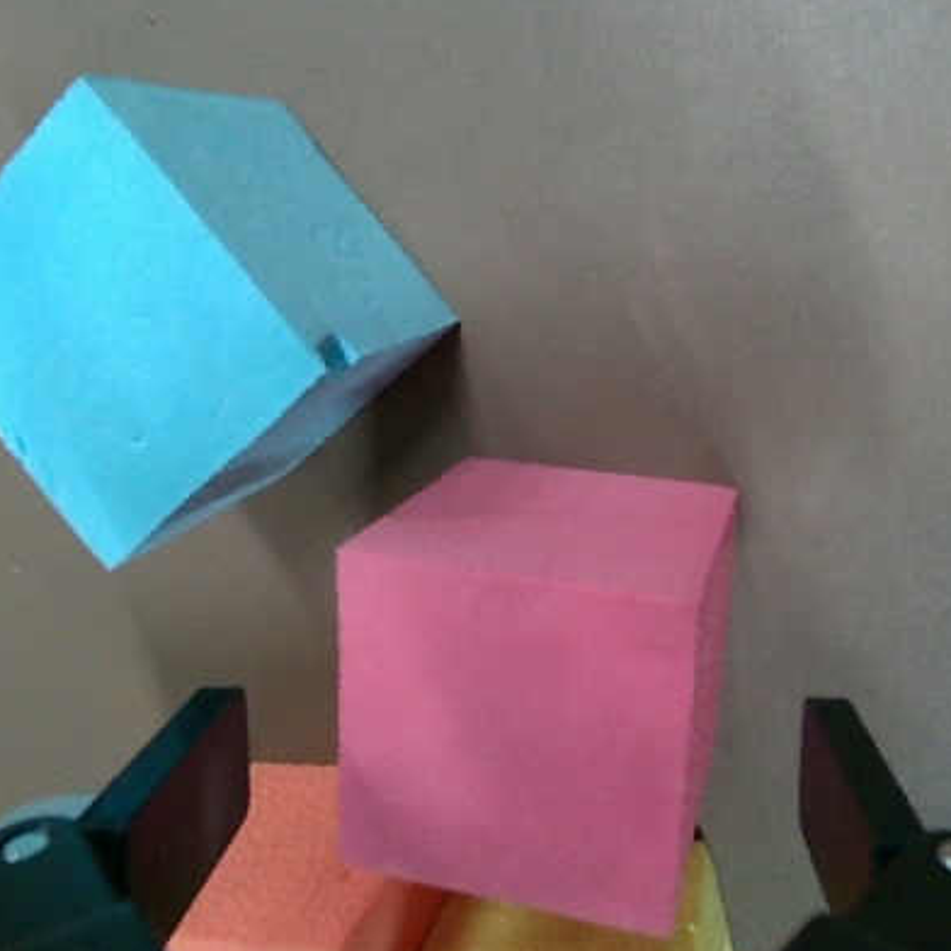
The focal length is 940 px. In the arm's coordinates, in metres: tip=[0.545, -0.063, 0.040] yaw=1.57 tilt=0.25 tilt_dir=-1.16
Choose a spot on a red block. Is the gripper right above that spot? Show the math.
Red block: at (532, 685)
Spot straight below the gripper: (526, 744)
Offset right in the image: about 0.005 m
Offset up in the image: about 0.018 m
Image right, in the arm's axes = (cos(yaw), sin(yaw)) = (cos(1.57), sin(1.57)) = (0.001, 1.000)
Image up, in the arm's axes = (-sin(yaw), cos(yaw)) = (-1.000, 0.001)
Move = offset right * image right + offset up * image up = 0.005 * (0.001, 1.000) + 0.018 * (-1.000, 0.001) = (-0.018, 0.005) m
New position = tip + move = (0.545, -0.063) + (-0.018, 0.005) = (0.527, -0.058) m
Distance to move = sqrt((-0.018)^2 + 0.005^2) = 0.019 m
Lined up (within 0.02 m)? 0.019 < 0.02, so yes
